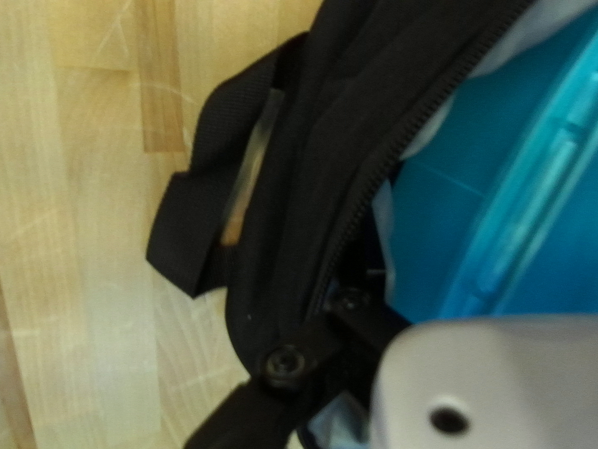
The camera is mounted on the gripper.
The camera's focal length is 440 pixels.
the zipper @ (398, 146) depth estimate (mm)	122
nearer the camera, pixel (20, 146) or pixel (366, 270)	pixel (366, 270)
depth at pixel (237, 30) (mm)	178
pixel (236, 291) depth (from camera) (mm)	203
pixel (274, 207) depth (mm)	184
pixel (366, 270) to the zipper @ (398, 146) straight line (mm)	36
